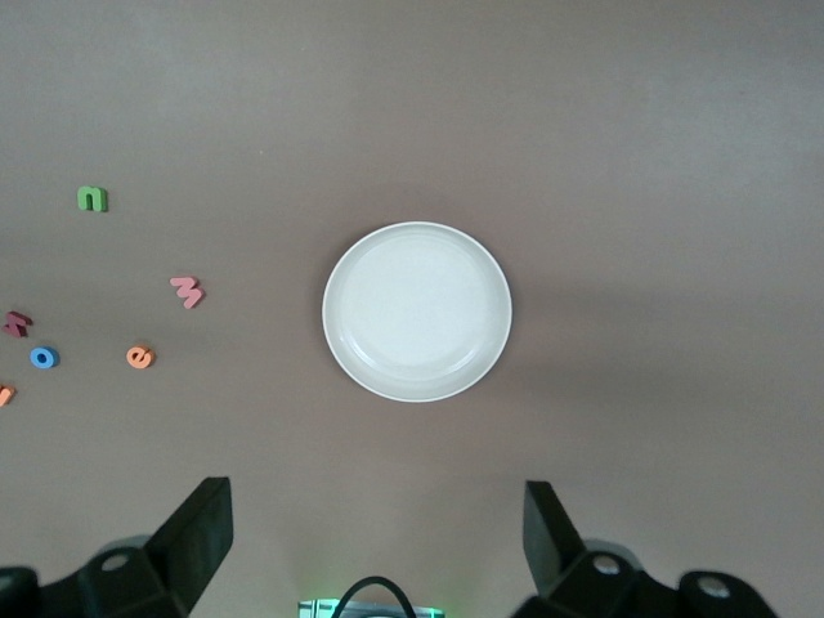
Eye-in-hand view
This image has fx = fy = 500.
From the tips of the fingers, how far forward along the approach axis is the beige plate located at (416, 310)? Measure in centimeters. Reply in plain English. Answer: The fingertips would come level with the beige plate located at (416, 310) after a forward move of 38.3 centimeters.
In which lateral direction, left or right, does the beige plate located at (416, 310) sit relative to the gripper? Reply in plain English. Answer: Relative to the end effector, the beige plate located at (416, 310) falls on the right.
